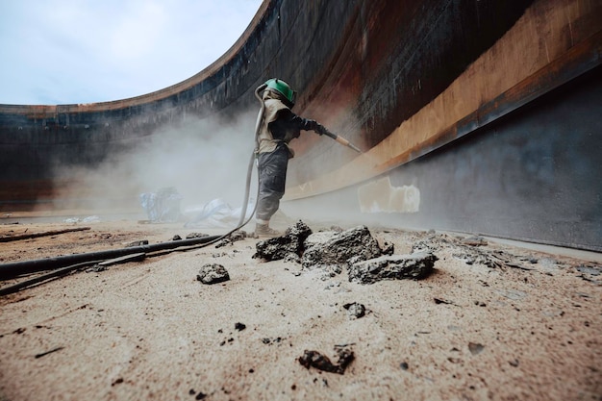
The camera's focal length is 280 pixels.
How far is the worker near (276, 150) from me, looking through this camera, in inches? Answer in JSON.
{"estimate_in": 124.4}
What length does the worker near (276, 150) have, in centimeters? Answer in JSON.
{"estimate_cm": 173.7}
